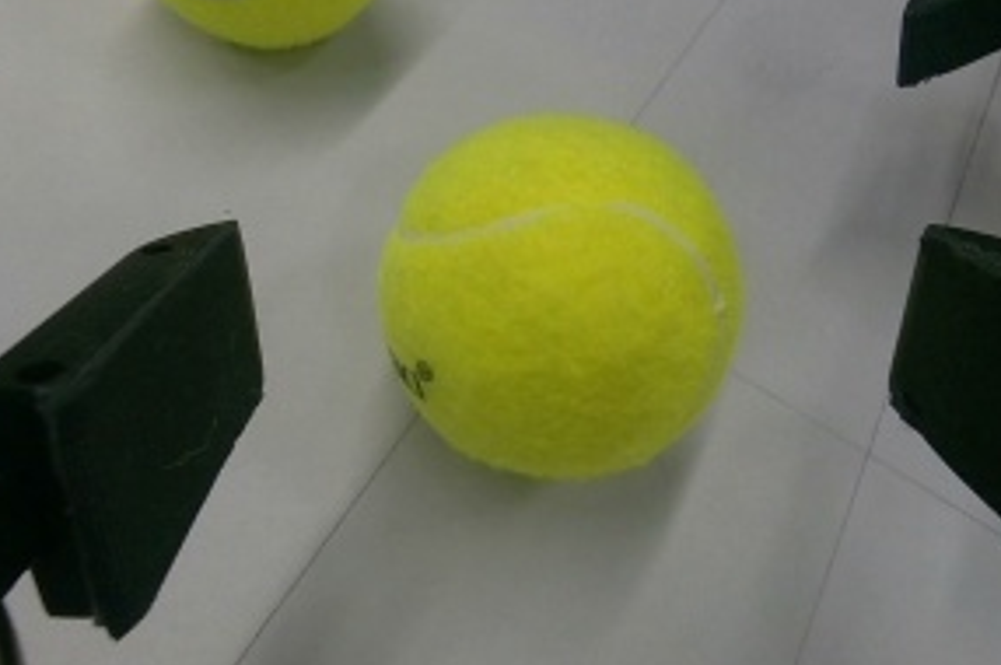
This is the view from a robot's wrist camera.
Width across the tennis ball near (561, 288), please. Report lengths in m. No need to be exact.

0.06m.

